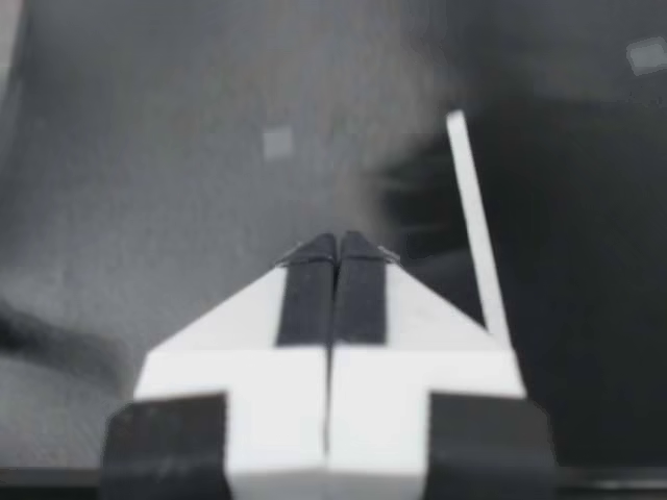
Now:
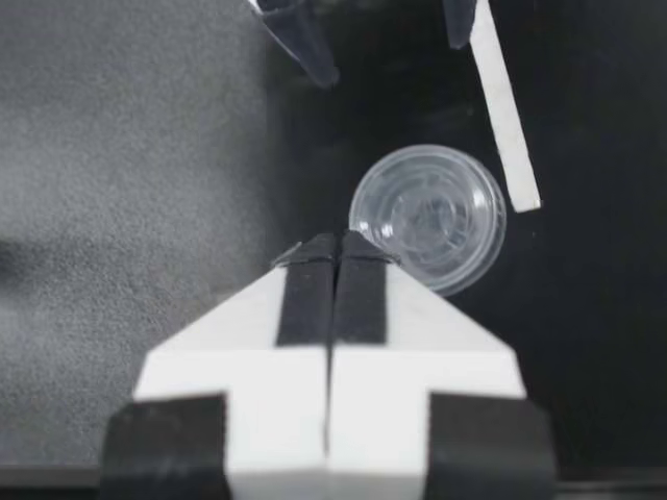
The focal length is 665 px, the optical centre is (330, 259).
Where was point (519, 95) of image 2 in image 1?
[501, 267]
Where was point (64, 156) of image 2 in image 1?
[166, 272]
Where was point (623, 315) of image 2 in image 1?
[563, 425]
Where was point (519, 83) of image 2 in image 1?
[502, 259]
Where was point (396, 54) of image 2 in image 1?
[419, 229]
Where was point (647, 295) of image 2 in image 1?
[580, 413]
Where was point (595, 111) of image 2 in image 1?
[552, 284]
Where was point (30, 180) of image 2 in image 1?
[137, 286]
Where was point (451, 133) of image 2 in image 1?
[453, 288]
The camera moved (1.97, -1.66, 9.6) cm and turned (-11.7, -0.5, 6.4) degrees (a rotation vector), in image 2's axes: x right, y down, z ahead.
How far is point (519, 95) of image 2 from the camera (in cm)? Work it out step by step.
Match in image 1: (501, 267)
Lens distortion: small
Without the rotation = (501, 267) rotated by (11.7, 0.5, -6.4) degrees = (503, 110)
Disparity in x = 503 - 519 = -16 px
Pixels from centre = 503 - 330 = 173 px
Depth = (focal length × move right - pixels from centre × move ahead) / disparity = (665 × 1.97 - 173 × 9.6) / (-16) = (1310.05 - 1660.8) / (-16) = -350.75 / (-16) = 21.9 cm
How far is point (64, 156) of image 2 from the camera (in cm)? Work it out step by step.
Match in image 1: (166, 272)
Lens distortion: small
Without the rotation = (166, 272) rotated by (11.7, 0.5, -6.4) degrees = (165, 154)
Disparity in x = 165 - 64 = 101 px
Pixels from centre = 165 - 330 = -165 px
Depth = (focal length × move right - pixels from centre × move ahead) / disparity = (665 × 1.97 - (-165) × 9.6) / 101 = (1310.05 - (-1584)) / 101 = 2894.05 / 101 = 28.7 cm
